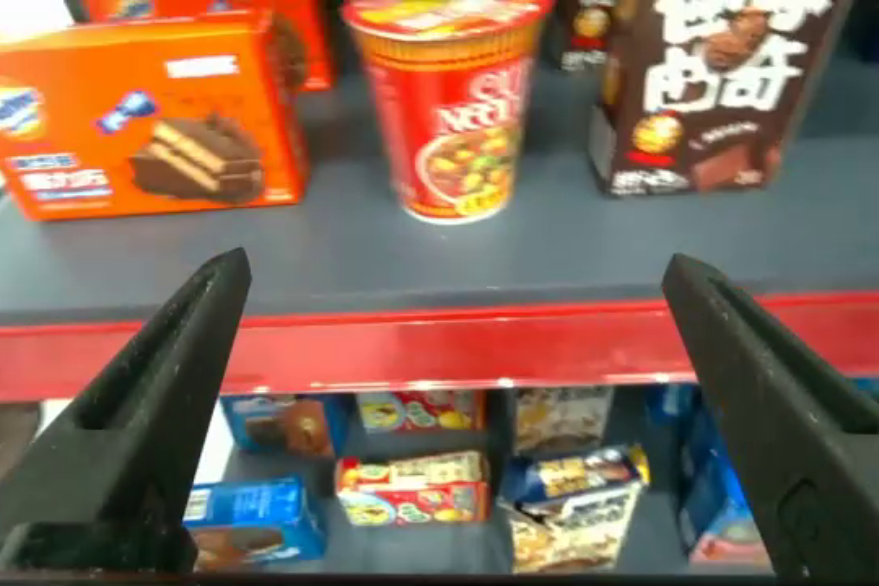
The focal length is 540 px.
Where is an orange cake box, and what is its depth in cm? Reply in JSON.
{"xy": [122, 113], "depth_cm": 27.6}
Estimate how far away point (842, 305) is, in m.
0.238
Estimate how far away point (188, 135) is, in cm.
28.3
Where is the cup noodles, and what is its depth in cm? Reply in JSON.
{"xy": [448, 106], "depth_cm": 23.4}
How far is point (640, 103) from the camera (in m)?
0.255
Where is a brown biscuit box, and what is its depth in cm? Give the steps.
Position in the image: (710, 82)
Opposite edges: (603, 98), (811, 98)
Apparent span = 811 - 603 = 208 px
Physical span ≈ 9.7 cm
Distance = focal length · physical span / apparent span = 540 · 9.7 / 208 = 25.2 cm
